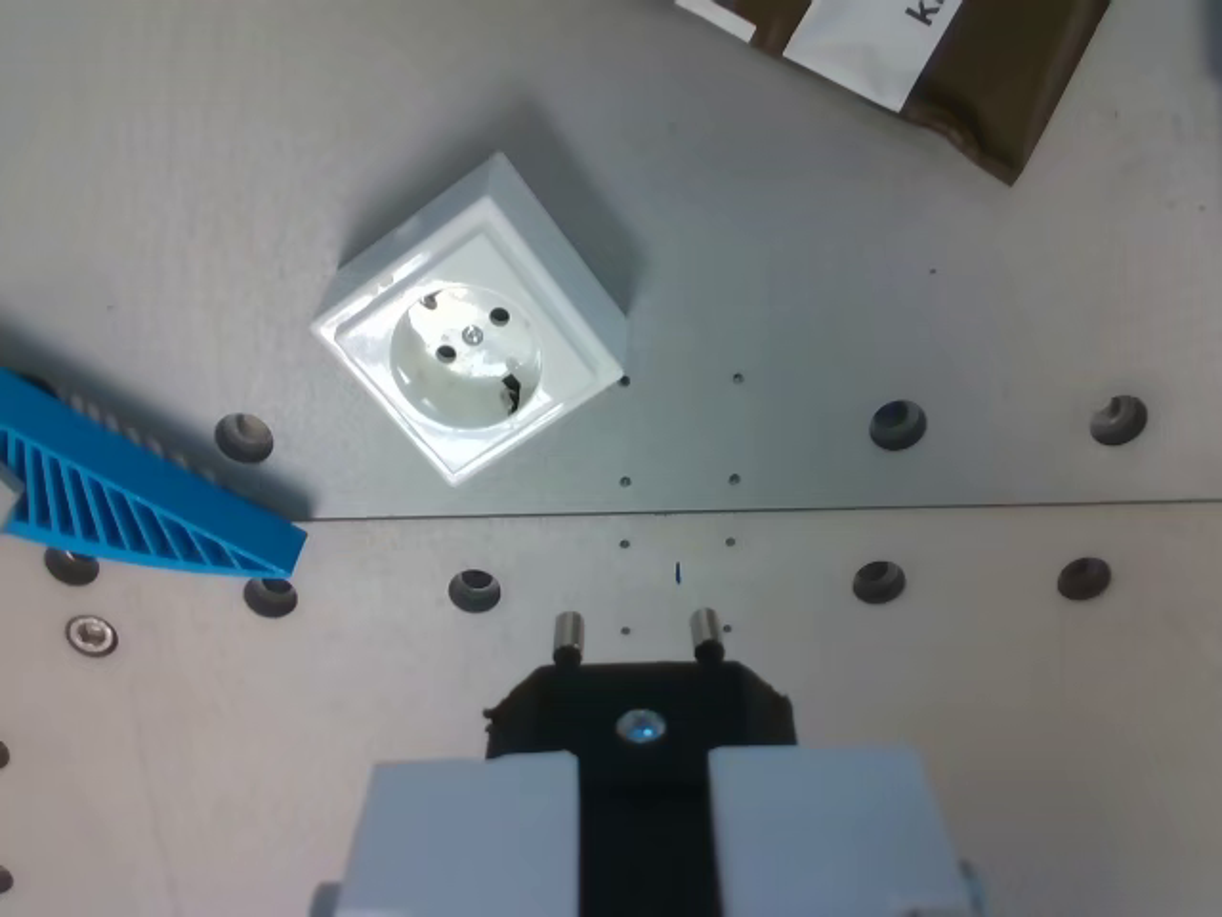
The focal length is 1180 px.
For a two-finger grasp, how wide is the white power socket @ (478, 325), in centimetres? 6.9cm
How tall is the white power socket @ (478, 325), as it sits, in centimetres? 5.1cm
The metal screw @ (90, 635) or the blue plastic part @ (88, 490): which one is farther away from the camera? the metal screw
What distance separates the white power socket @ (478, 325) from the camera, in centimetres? 32.2cm
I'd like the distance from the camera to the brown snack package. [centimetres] 30.5cm
